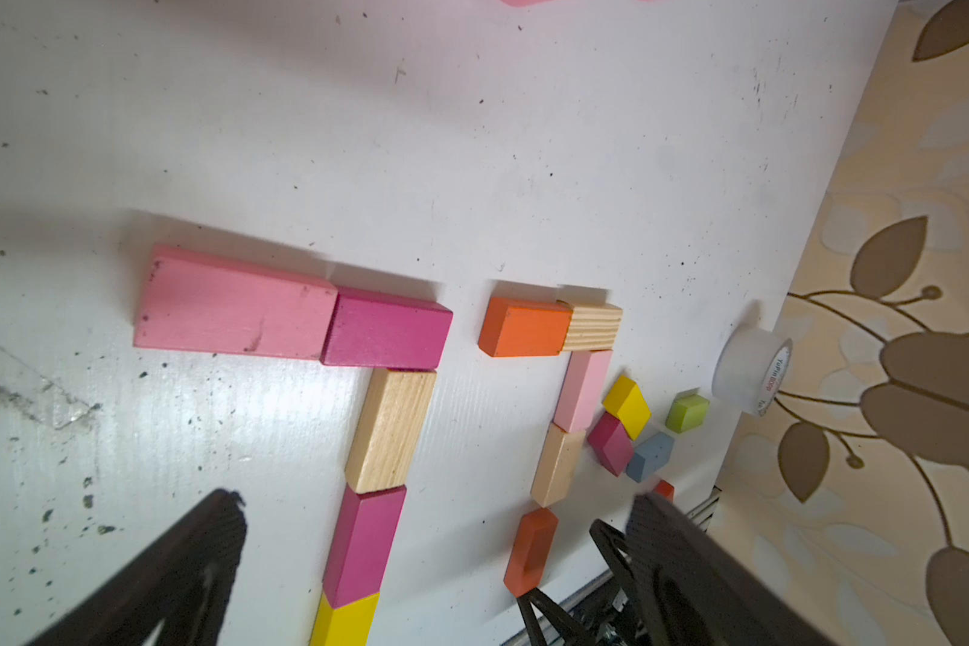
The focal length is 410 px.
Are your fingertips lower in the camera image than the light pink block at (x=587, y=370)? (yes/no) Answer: yes
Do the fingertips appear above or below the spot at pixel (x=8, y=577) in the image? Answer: above
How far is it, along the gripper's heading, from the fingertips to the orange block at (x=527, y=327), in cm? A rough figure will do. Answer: 13 centimeters
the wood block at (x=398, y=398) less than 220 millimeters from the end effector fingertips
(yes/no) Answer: yes
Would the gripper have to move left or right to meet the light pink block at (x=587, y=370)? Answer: right
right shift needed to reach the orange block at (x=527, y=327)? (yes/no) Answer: yes
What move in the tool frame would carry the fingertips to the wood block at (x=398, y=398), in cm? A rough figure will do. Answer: left 2 centimeters / down 4 centimeters / forward 9 centimeters
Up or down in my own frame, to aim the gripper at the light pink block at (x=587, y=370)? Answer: down
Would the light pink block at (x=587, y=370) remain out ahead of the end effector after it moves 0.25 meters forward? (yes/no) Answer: no
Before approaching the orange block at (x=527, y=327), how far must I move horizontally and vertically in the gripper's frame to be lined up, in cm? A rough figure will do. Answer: right 5 centimeters / down 4 centimeters
